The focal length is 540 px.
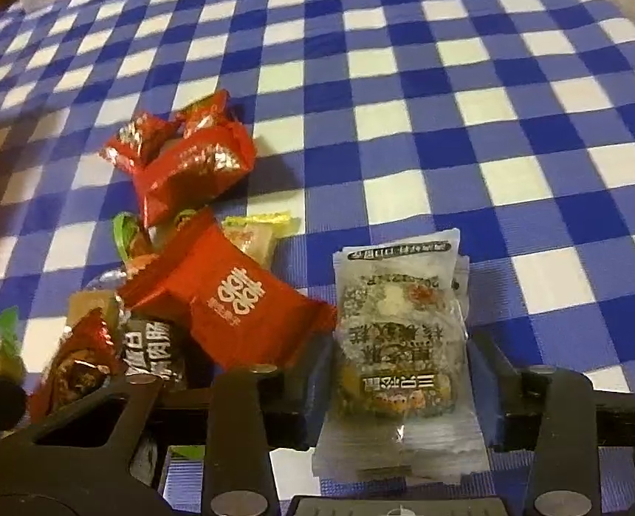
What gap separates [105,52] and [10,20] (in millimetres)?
227

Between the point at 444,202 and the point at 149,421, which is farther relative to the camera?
the point at 444,202

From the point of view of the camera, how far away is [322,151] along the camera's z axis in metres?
0.27

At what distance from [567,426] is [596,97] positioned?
0.819 feet

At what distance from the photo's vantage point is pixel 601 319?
18.9 cm

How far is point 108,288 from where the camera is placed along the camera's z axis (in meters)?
0.23

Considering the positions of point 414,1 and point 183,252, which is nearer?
point 183,252

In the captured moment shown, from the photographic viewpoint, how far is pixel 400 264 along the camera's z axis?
162mm

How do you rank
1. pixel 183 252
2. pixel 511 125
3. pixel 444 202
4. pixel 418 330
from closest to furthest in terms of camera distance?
pixel 418 330 < pixel 183 252 < pixel 444 202 < pixel 511 125

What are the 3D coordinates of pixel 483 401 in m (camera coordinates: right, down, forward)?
(0.032, 0.029, 0.105)

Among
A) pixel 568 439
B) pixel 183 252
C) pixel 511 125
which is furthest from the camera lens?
pixel 511 125

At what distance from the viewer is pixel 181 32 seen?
0.39 metres

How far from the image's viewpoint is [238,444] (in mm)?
75

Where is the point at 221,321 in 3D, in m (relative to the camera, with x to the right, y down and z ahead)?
(-0.034, 0.022, 0.190)

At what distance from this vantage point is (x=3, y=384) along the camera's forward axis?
157 mm

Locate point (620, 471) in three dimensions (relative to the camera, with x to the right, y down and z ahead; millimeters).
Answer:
(89, 67, 141)

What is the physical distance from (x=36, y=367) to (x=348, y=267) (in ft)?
0.51

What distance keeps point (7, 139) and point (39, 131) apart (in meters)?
0.03

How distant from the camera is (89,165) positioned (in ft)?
1.00

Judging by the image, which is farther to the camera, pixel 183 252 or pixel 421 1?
pixel 421 1

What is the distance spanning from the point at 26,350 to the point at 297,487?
149 millimetres

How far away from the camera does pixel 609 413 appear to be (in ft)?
0.26

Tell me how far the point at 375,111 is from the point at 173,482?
8.12 inches
